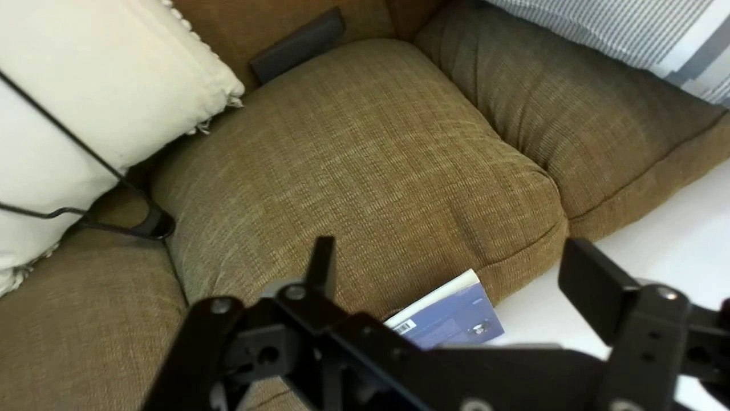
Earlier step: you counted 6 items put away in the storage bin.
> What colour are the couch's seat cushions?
Brown.
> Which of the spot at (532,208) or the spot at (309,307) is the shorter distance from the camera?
the spot at (309,307)
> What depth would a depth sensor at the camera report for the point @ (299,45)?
730 millimetres
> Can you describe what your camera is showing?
I see a brown couch with cushions, a white pillow and a striped grey and white one, a dark object near the back, a black cable, and a blue and white book-like item near my gripper.
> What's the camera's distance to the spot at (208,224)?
584 millimetres
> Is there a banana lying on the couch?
No, there is no banana in view.
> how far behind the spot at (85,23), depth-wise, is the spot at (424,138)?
124 millimetres
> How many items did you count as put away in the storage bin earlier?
6 items.
